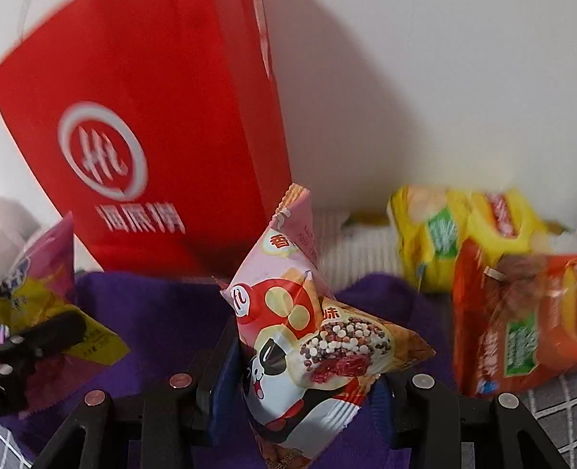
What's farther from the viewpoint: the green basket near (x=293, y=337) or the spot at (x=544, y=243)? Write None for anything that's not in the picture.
None

What distance is the spot at (x=234, y=373) from the camera at (cm)? A rough figure will do.
9

What is the depth value of the spot at (x=429, y=271) (cm)? A rough figure will do.
21

is there an orange chip bag here
(yes/no)
yes

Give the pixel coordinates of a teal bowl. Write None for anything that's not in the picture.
None

